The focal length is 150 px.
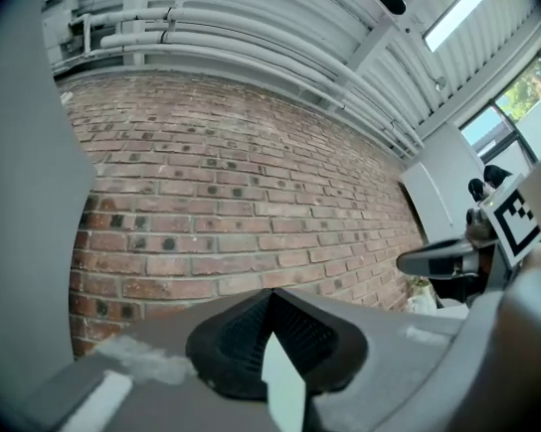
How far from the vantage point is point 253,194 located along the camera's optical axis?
0.52 meters

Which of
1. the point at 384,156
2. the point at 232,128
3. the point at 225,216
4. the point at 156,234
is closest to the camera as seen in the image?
the point at 156,234

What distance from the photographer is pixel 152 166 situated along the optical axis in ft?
1.33

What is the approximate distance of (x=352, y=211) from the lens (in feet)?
2.36

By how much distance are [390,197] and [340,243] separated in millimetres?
857

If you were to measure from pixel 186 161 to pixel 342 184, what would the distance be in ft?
2.51

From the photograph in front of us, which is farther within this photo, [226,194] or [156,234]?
[226,194]

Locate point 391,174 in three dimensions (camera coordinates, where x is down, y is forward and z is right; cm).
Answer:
(-43.4, 131.2, 128.0)

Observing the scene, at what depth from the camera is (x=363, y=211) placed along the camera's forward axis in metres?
0.77

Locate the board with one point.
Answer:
(283,391)

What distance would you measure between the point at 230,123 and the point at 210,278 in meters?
0.66

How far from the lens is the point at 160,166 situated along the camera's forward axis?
1.375 ft

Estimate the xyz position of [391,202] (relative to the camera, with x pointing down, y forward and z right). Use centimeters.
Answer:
(-10.5, 100.6, 95.7)

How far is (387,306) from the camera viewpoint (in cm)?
56.4

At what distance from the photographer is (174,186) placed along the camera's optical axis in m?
0.42

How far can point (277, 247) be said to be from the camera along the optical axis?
0.47 m

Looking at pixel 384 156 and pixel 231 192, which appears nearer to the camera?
pixel 231 192

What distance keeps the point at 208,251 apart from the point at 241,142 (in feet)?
1.55
